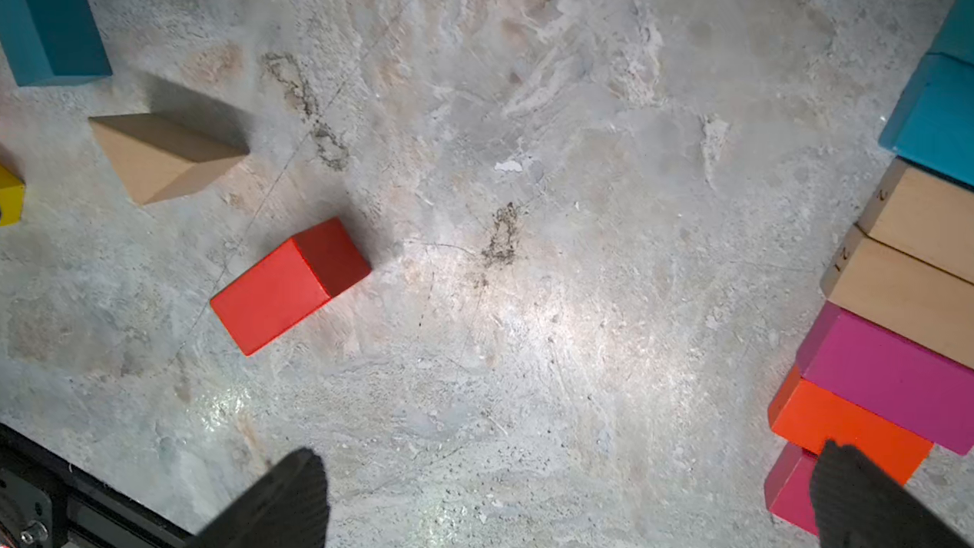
Operator: Were the photo reflected across its horizontal midline, where would the red block at x=314, y=266 end up, right or left?
[a] left
[b] right
Robot: a
Operator: Is a leftward sweep from the image centre the one that risks meeting the red block at x=314, y=266?
[a] yes
[b] no
Robot: a
